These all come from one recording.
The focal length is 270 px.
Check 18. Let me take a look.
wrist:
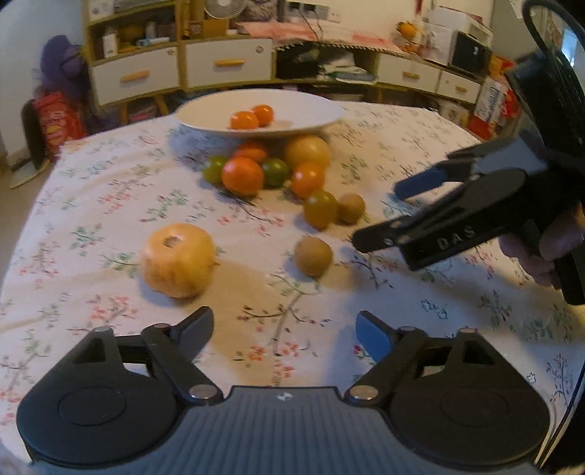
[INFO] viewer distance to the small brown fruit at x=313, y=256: 17.7 cm
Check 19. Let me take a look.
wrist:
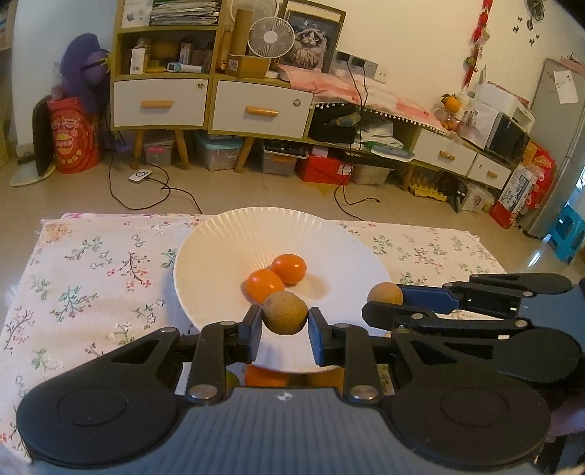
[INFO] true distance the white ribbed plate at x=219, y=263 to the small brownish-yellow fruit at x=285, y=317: 13.3 cm
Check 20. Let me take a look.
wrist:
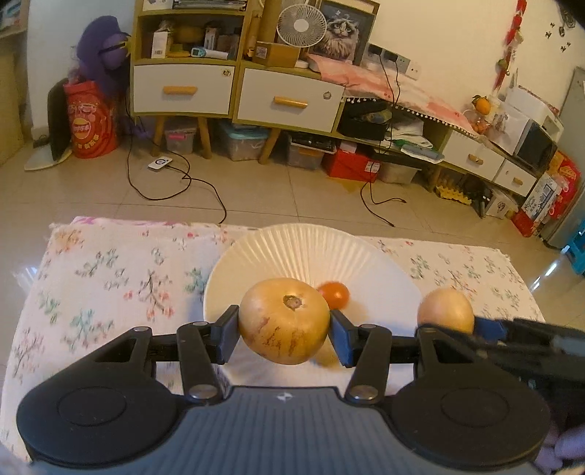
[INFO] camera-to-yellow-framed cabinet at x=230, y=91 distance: 80.4 cm
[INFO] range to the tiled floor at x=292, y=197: 95.2 cm
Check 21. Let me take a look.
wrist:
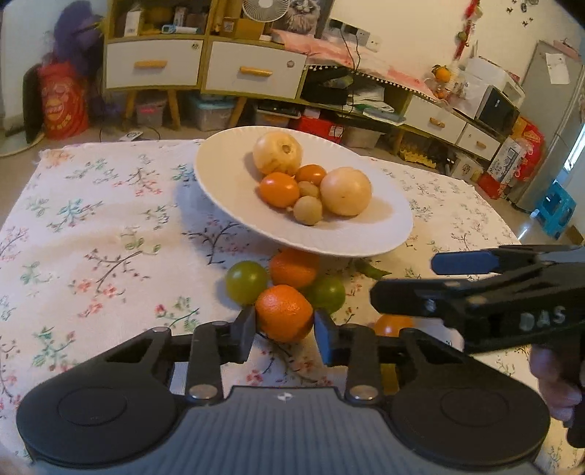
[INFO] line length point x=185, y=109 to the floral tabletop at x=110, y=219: 101.7 cm
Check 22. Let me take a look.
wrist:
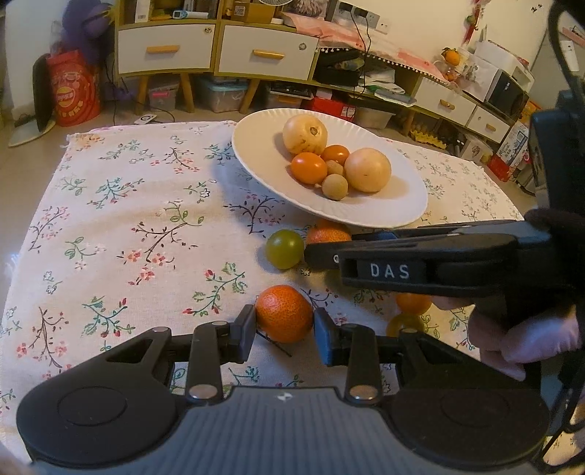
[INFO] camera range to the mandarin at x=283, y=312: 14.6 cm
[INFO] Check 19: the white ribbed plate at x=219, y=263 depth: 26.2 cm
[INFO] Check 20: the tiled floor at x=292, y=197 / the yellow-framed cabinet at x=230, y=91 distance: 43.7 cm
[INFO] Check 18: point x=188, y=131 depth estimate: 33.6 cm
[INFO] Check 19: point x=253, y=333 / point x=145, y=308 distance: 15.8 cm
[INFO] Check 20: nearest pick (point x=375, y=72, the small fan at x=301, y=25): the small fan at x=301, y=25
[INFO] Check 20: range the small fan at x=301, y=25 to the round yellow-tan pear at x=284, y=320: 104.8 cm
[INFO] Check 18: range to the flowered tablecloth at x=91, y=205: 22.2 cm
